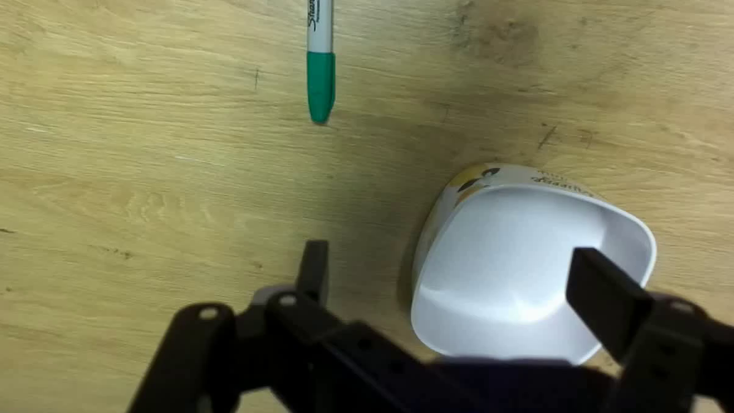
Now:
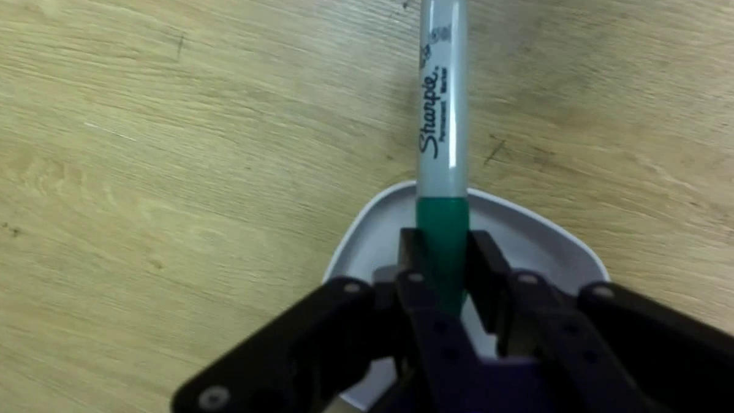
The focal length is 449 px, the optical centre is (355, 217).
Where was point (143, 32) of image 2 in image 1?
[221, 71]
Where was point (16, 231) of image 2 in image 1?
[127, 254]
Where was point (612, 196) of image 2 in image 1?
[646, 161]
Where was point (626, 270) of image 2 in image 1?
[657, 218]
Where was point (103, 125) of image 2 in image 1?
[194, 156]
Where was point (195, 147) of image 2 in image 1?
[280, 165]
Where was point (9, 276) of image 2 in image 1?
[126, 290]
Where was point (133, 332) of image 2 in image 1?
hidden
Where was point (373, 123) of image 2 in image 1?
[438, 126]
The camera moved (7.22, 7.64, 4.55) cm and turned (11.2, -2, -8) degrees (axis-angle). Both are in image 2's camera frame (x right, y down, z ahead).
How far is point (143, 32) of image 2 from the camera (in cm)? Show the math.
In image 1: (221, 71)
Lens distortion: small
Without the rotation = (221, 71) rotated by (-11.2, 2, 8) degrees = (258, 149)
Shift in y = 149 − 32 = 117 px
Pixels from centre = 149 − 217 = -68 px
Depth = (focal length × move down − pixels from centre × move ahead) ÷ shift = (449 × 7.64 − (-68) × 4.55) ÷ 117 = (3430.36 − (-309.4)) ÷ 117 = 3739.76 ÷ 117 = 32.0 cm
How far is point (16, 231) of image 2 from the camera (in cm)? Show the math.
In image 1: (127, 254)
Lens distortion: small
Without the rotation = (127, 254) rotated by (-11.2, 2, 8) degrees = (131, 311)
Shift in x = 131 − 16 = 115 px
Pixels from centre = 131 − 355 = -224 px
Depth = (focal length × move right − pixels from centre × move ahead) ÷ shift = (449 × 7.22 − (-224) × 4.55) ÷ 115 = (3241.78 − (-1019.2)) ÷ 115 = 4260.98 ÷ 115 = 37.1 cm
